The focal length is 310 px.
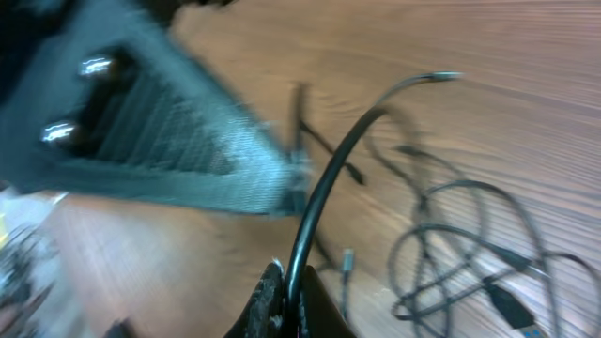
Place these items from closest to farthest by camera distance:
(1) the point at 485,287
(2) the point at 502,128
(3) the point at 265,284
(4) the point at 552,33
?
(3) the point at 265,284
(1) the point at 485,287
(2) the point at 502,128
(4) the point at 552,33

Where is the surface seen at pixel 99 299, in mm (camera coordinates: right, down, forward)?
(-349, 232, 530)

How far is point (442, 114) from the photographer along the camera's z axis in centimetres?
40.8

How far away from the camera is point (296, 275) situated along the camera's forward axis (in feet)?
0.265

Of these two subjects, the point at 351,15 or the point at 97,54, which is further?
the point at 351,15

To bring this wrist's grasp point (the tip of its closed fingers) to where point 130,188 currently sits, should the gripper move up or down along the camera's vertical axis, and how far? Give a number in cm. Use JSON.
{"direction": "up", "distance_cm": 2.9}

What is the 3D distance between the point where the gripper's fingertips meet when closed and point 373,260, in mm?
296

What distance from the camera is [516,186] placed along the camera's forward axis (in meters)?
0.335

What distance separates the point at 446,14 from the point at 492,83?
0.153m

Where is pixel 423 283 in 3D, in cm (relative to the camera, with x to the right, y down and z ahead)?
(13.9, 12.7, 33.4)

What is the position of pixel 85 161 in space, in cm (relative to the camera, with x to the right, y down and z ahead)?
(-5.9, -0.2, 8.4)

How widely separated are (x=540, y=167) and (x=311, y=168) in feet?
0.912

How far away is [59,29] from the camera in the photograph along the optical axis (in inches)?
3.34

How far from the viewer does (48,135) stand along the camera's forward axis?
85 millimetres

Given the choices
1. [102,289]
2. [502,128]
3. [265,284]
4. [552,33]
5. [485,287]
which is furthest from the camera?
[102,289]

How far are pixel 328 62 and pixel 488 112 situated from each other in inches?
10.65

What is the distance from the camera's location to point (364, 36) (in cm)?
52.9

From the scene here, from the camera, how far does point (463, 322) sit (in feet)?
1.000

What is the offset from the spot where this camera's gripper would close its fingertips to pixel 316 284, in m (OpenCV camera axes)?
(0.005, -0.005, -0.017)

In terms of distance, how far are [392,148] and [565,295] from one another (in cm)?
23.1

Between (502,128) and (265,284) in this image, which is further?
(502,128)

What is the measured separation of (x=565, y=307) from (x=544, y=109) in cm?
21.8

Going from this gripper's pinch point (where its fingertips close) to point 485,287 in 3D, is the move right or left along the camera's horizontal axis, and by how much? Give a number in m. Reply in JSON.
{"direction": "right", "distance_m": 0.193}

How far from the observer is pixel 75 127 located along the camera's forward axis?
87 mm

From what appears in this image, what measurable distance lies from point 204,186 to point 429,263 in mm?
328

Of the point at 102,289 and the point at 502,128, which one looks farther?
the point at 102,289

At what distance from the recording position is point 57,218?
2.273 ft
